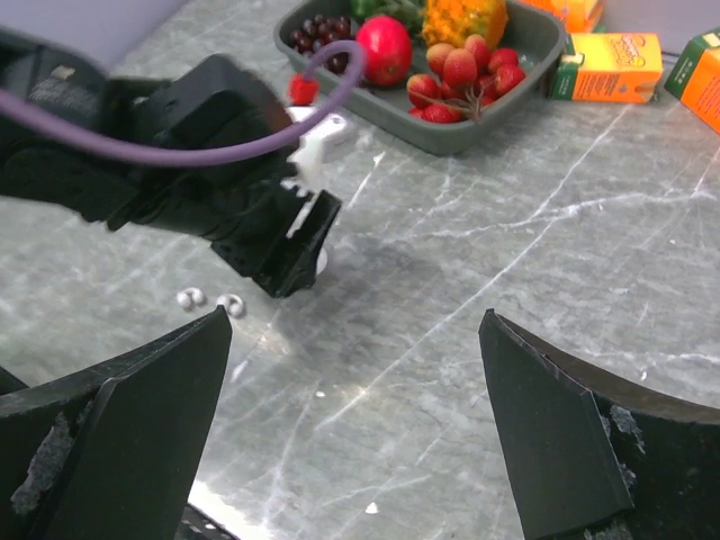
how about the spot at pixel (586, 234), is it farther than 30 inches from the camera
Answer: no
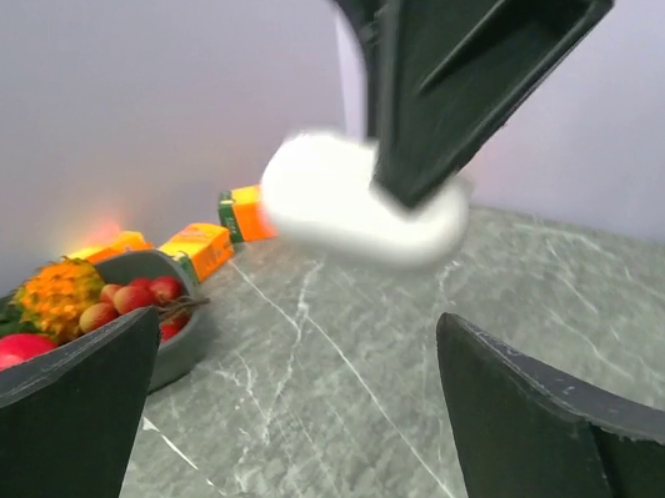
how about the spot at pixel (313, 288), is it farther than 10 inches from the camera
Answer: yes
